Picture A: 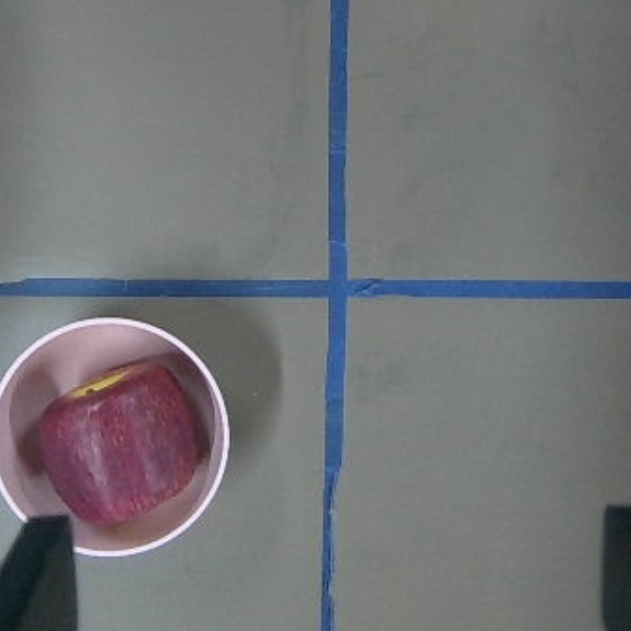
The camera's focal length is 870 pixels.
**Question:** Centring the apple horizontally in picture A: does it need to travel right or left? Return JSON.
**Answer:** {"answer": "right"}

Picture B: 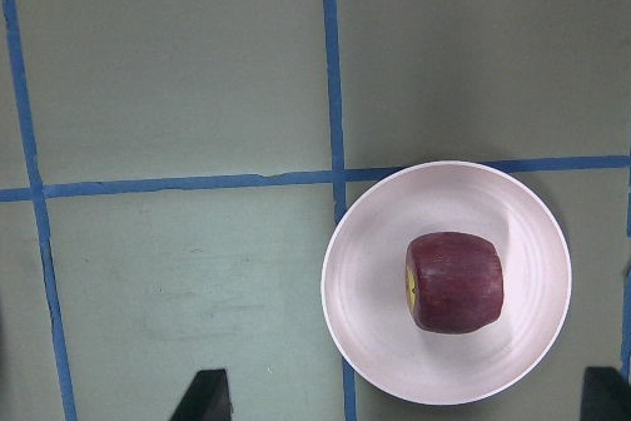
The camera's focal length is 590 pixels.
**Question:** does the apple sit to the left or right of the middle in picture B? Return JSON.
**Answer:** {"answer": "right"}

